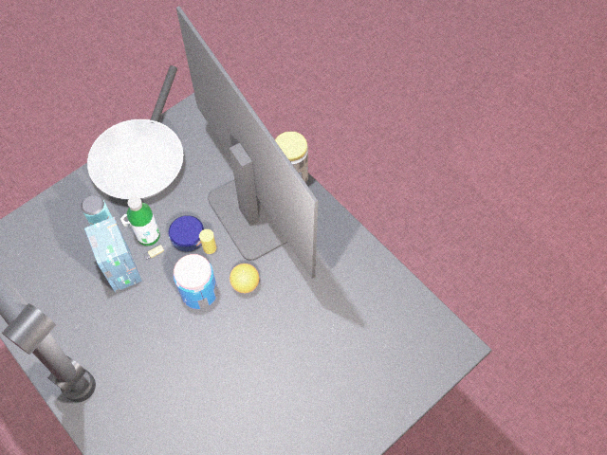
Measure the monitor located at (250, 166) to the can located at (186, 233), straight line.
a: 0.29 meters
b: 0.13 meters
a
Along the viewing direction, how far away is the can located at (186, 233)?
a: 1.69 meters
b: 3.13 meters
a
Give me the range from the camera to the bottle located at (142, 222).
a: 0.77 meters
b: 0.37 meters
c: 0.17 meters
d: 1.62 meters
d
Answer this for the image: the monitor located at (250, 166) closer to the camera than the spot at (71, 168)?
a: No
b: Yes
b
The box located at (113, 254) is how far from the camera?
a: 1.53 meters
b: 0.74 meters
a
What distance is the spot at (418, 218) from the camera at?
a: 1.36 meters
b: 11.16 meters
c: 2.75 meters
d: 5.54 meters
c
Is the spot at (221, 439) more remote from the camera than the spot at (535, 400)?
a: Yes
b: No
b
For this image, is the spot at (160, 249) less than 0.8 meters away from the camera?
a: No
b: Yes
a
